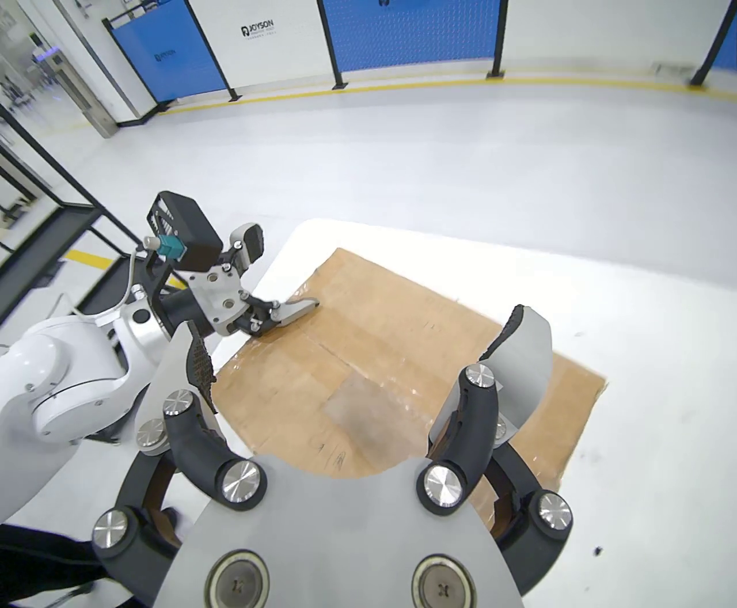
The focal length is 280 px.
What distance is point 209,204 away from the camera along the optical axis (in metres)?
2.052

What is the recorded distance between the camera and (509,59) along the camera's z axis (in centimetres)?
203.1

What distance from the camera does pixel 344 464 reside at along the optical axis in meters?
0.231

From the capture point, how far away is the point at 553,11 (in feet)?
5.546

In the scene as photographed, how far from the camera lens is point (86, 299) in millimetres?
1135

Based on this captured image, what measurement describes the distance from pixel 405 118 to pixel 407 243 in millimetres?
1991

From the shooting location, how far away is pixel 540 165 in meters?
1.520

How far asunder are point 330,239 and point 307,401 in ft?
1.350

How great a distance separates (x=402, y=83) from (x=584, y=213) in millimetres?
2011

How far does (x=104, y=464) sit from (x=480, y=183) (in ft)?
7.425

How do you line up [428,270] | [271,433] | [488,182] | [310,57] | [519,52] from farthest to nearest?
[310,57], [519,52], [488,182], [428,270], [271,433]

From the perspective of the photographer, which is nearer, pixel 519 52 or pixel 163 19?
pixel 519 52

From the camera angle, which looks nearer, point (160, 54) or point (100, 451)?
point (100, 451)

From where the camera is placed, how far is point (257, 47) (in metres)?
2.666

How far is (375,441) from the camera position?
0.776 feet

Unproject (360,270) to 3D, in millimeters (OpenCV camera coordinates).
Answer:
(6, -29, 338)

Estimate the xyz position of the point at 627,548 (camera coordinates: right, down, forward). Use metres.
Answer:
(0.305, 0.282, 0.258)

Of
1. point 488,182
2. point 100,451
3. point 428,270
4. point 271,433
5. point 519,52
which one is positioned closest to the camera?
point 271,433

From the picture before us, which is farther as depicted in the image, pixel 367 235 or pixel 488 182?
pixel 488 182

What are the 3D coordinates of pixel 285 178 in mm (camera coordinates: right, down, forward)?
(-510, -844, 2012)

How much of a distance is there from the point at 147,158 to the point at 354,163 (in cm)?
235.2

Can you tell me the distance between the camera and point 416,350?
0.274 m

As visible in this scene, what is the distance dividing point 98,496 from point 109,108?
445.9 centimetres
